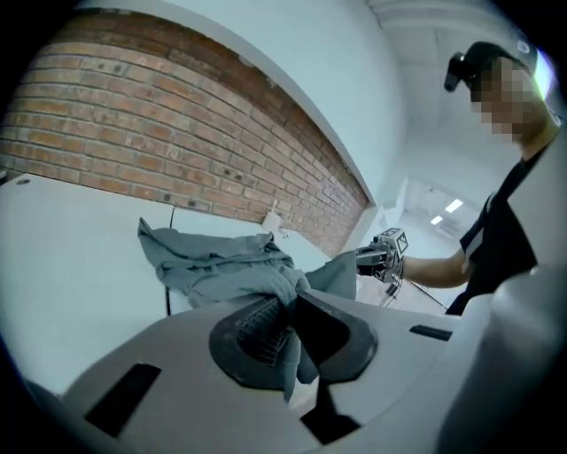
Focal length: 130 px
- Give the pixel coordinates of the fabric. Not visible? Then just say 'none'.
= (222, 262)
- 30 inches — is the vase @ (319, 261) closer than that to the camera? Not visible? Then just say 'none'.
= none
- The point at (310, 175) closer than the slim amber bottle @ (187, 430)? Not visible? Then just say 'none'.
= none
